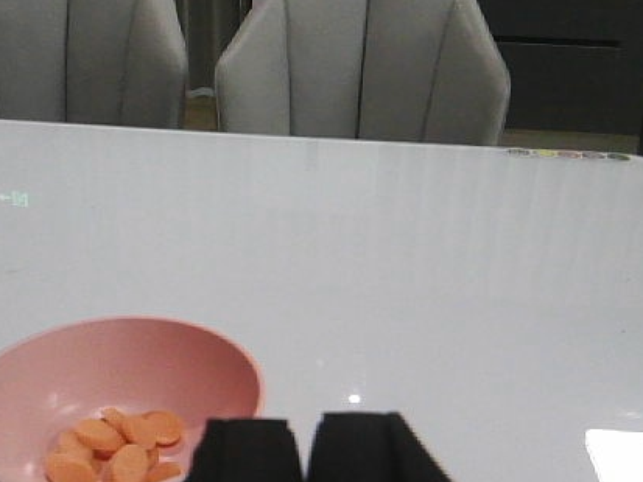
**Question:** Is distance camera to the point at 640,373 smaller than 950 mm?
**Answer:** Yes

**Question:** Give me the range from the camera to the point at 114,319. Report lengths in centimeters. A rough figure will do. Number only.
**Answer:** 40

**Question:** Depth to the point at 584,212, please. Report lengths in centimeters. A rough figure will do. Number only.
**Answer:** 74

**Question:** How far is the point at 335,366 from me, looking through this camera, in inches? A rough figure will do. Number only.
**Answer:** 19

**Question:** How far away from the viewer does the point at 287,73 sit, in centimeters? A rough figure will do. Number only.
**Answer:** 132

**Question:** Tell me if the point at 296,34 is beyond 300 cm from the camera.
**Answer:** No

